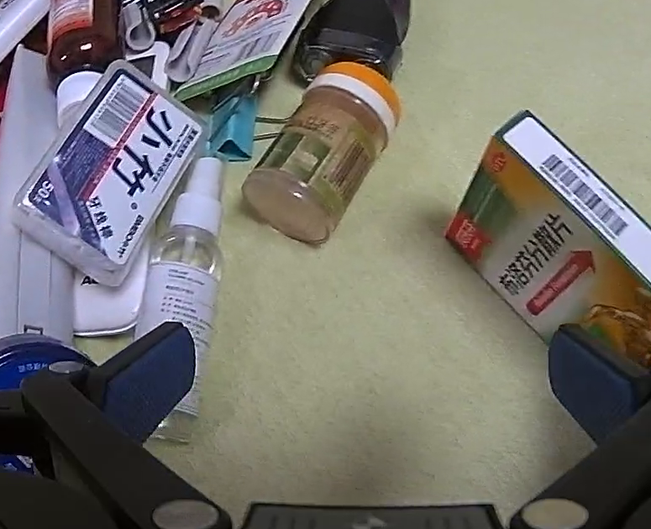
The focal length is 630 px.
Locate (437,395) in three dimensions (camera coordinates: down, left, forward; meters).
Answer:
(0.054, -0.045, 0.248)

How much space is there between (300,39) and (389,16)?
0.162 ft

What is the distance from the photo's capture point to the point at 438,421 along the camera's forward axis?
24.3 cm

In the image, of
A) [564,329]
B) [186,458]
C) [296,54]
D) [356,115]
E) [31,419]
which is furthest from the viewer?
[296,54]

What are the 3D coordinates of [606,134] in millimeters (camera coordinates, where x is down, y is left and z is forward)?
(-69, -155, 314)

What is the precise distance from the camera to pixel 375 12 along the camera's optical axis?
309 mm

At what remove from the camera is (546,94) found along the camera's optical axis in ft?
1.067

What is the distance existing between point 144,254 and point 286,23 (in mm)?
131

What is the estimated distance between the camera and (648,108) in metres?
0.326

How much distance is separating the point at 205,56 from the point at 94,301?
5.73 inches

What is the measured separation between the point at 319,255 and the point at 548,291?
0.101 meters

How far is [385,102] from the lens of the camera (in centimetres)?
27.1

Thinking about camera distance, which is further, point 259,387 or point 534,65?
point 534,65

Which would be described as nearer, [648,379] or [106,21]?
[648,379]

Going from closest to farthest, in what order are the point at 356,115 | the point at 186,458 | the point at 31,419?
the point at 31,419, the point at 186,458, the point at 356,115

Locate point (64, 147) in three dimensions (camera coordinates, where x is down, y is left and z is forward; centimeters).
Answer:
(-4.4, 10.5, 23.1)

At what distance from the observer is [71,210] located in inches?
9.03

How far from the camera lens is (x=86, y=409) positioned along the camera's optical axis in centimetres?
8.6

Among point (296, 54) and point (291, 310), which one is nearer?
point (291, 310)

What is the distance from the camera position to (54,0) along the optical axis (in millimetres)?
300

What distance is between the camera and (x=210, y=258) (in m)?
0.265

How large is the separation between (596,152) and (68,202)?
26.0 cm
